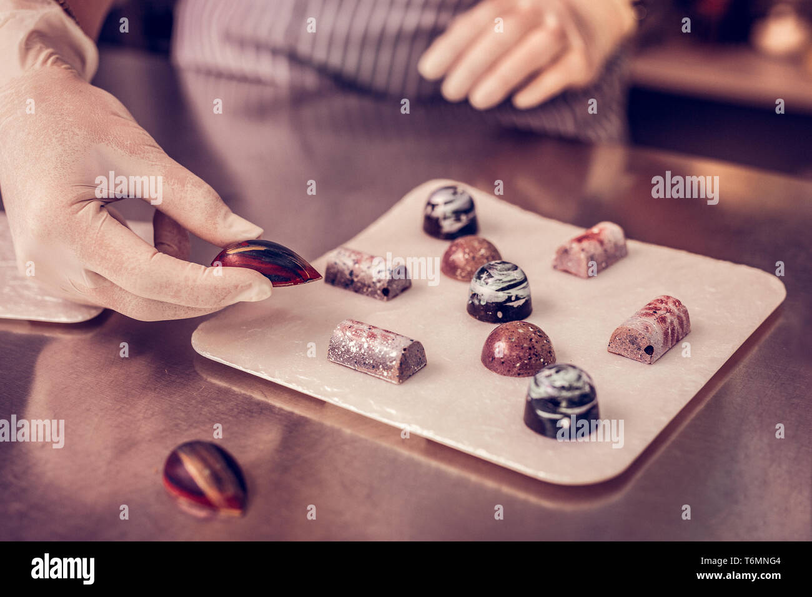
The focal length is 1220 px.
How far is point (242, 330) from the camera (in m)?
0.496
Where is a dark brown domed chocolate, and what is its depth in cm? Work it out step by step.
Location: (517, 350)
Edge pixels: (482, 351), (552, 348)
Span in pixels = sqrt((552 - 482)^2 + (351 - 348)^2) = 70 px
Actual span ≈ 2.7 cm
Distance = focal length * actual span / span in pixels = 1220 * 2.7 / 70 = 47.1 cm
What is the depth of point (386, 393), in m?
0.456
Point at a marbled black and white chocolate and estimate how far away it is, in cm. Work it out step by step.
Location: (559, 399)
Edge pixels: (524, 423), (591, 378)
Span in pixels = sqrt((591 - 524)^2 + (423 - 378)^2) = 81 px
Actual span ≈ 2.8 cm
Distance = focal length * actual span / span in pixels = 1220 * 2.8 / 81 = 42.2 cm
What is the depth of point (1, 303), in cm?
51.3
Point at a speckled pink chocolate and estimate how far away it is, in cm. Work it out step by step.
Location: (376, 351)
Edge pixels: (330, 338), (425, 365)
Span in pixels = sqrt((425 - 330)^2 + (365 - 338)^2) = 99 px
Actual span ≈ 3.8 cm
Distance = focal length * actual span / span in pixels = 1220 * 3.8 / 99 = 46.8 cm
